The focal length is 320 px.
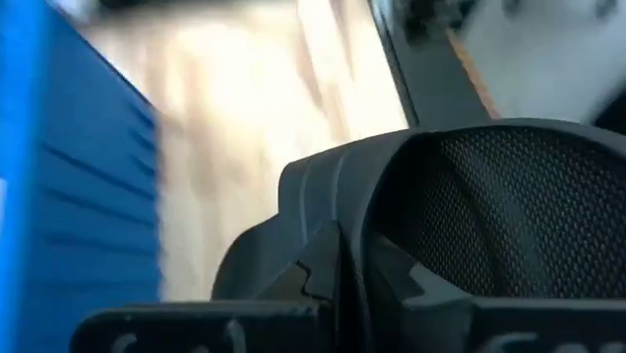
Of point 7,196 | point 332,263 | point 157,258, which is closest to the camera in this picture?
point 332,263

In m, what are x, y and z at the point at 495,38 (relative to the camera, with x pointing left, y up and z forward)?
(-0.682, 0.513, 1.180)

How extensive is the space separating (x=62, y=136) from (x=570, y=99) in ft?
4.55

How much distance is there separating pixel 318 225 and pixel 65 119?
0.23 metres

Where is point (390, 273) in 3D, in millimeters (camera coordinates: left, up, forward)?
(-17, -21, 68)

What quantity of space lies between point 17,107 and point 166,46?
0.28 metres

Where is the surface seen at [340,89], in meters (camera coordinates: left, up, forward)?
(-0.035, 0.112, 0.412)

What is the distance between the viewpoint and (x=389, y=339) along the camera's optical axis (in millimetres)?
63

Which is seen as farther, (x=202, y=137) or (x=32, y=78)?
(x=202, y=137)

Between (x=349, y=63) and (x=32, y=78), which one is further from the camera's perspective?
(x=349, y=63)

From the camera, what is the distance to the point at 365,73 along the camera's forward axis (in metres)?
0.42

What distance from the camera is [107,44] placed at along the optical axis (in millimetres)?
452

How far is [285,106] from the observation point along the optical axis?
409 mm

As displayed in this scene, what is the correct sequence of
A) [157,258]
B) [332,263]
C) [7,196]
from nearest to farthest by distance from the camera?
[332,263]
[7,196]
[157,258]

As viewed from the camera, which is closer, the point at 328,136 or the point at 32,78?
the point at 32,78

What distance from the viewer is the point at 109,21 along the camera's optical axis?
1.523ft

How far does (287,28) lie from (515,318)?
0.47 m

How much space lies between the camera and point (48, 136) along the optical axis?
0.710 feet

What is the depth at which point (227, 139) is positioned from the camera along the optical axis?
400 mm

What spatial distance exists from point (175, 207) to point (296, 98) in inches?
7.90

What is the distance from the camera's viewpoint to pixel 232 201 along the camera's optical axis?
37.6 cm

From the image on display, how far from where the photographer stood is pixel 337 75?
16.47 inches

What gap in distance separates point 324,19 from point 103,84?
29.1 centimetres
